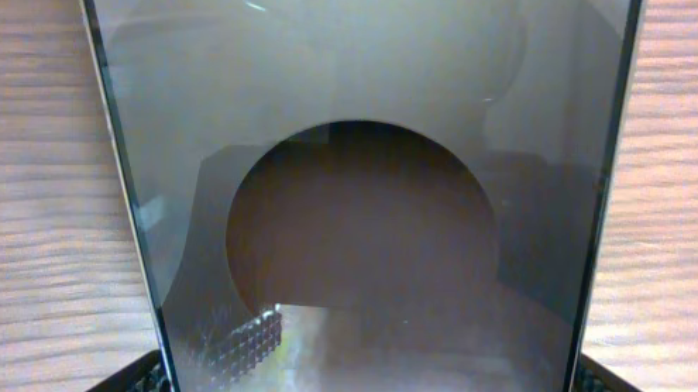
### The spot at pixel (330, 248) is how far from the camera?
0.083 m, roughly.

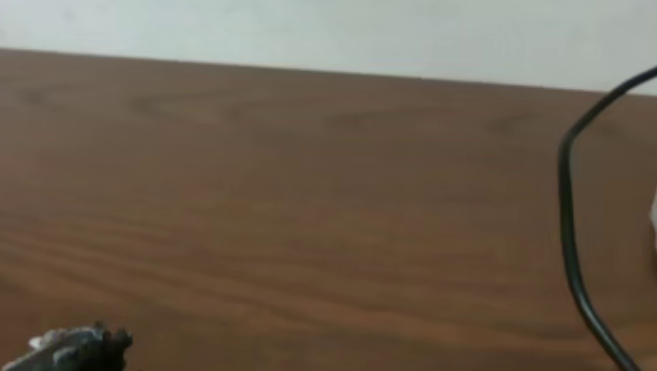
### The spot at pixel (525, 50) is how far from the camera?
0.580 m, roughly.

